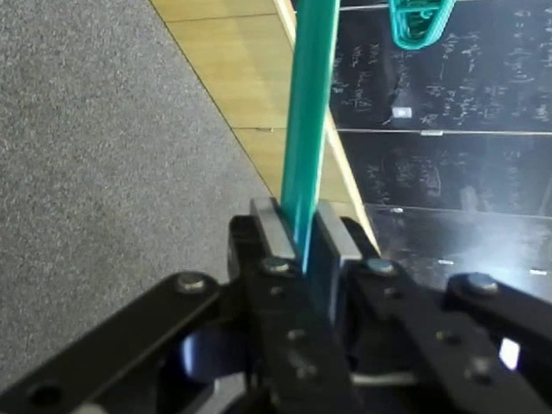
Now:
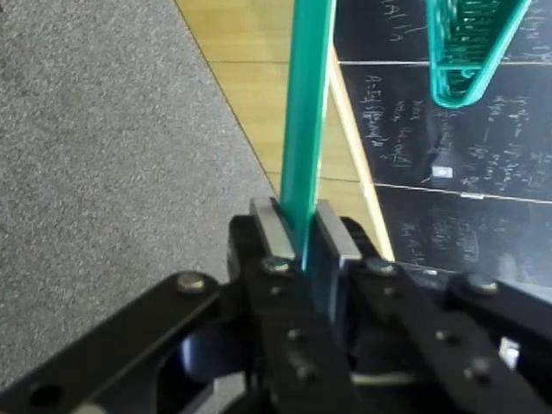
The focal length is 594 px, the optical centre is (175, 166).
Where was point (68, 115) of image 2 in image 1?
[29, 88]
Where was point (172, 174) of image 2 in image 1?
[139, 139]
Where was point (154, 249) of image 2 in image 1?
[129, 214]
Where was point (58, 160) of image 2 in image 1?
[24, 134]
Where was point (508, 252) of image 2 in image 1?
[468, 184]
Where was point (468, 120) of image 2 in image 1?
[423, 59]
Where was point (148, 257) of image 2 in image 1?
[124, 222]
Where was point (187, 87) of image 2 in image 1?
[147, 49]
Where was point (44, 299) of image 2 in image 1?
[25, 274]
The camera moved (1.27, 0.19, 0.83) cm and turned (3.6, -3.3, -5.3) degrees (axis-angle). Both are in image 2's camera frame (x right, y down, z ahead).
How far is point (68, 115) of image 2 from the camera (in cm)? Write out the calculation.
Same point in image 1: (29, 88)
Lens distortion: small
With the camera's turn undone = (29, 88) rotated by (-3.6, 3.3, 5.3) degrees = (72, 115)
Disparity in x = 72 - 68 = 4 px, too small to triangulate
Estimated depth ≈ 226.5 cm
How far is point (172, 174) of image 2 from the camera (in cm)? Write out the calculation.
Same point in image 1: (139, 139)
Lens distortion: small
With the camera's turn undone = (139, 139) rotated by (-3.6, 3.3, 5.3) degrees = (174, 175)
Disparity in x = 174 - 172 = 2 px, too small to triangulate
Estimated depth ≈ 296.9 cm
